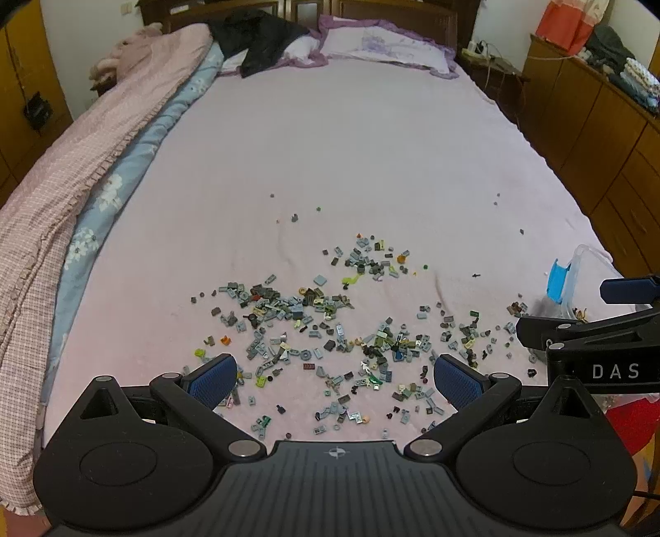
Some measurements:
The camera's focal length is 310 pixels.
<question>how much deeper in the frame is point (x=255, y=255) than point (x=179, y=479)
Measure in cm.</question>
<answer>48.3 centimetres</answer>
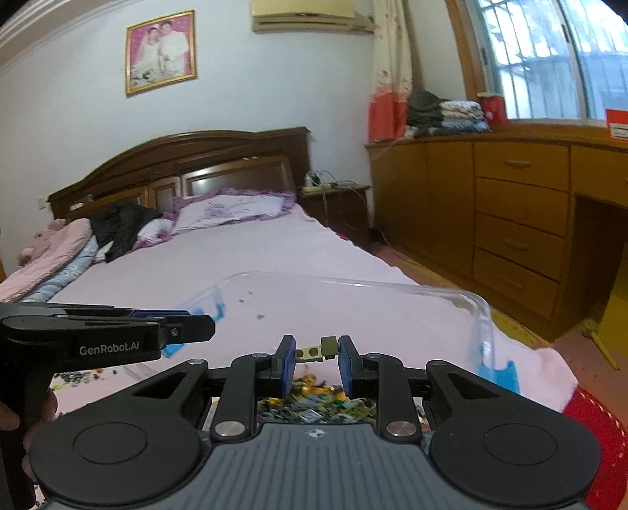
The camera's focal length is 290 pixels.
<question>how much deeper in the frame is point (x=187, y=130) than point (x=487, y=259)
Measure in cm.</question>
<answer>54.3 centimetres</answer>
